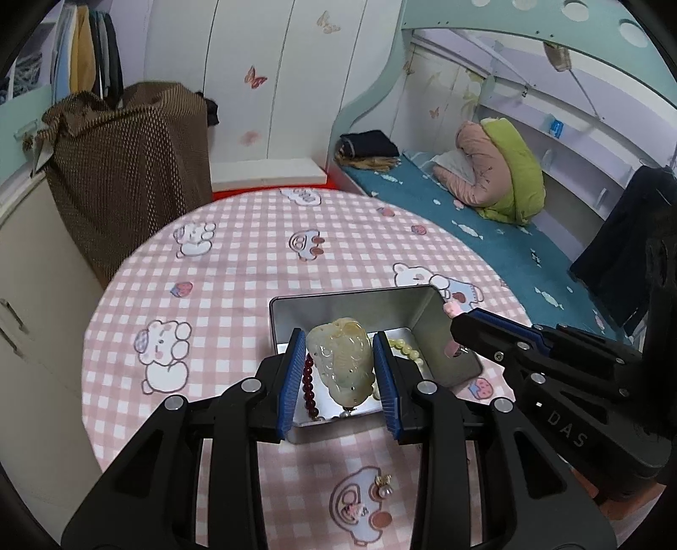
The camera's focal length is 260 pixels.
Give me the difference in range between the spot at (347, 245) and the tin at (353, 307), the first being farther. (in cm) No need to be exact. Just the number. 14
For this image, determine the depth of the spot at (289, 482). (in cm) No need to be exact. Just the number. 14
Which sits closer to the camera, the spot at (304, 437) or the spot at (162, 362), in this frame? spot at (304, 437)
Say the depth of the spot at (454, 270). (in cm) No need to be exact. Just the number. 36
How far is the spot at (304, 437) from the tin at (353, 307)? (in cm) No need to be exact. Just the number. 11
